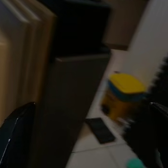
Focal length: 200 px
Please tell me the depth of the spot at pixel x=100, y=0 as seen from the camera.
10.1 cm
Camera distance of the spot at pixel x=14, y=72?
10.4 cm
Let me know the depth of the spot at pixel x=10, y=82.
10.9 cm
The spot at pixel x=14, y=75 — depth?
10.5 cm
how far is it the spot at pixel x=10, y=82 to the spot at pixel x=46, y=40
3.7 cm
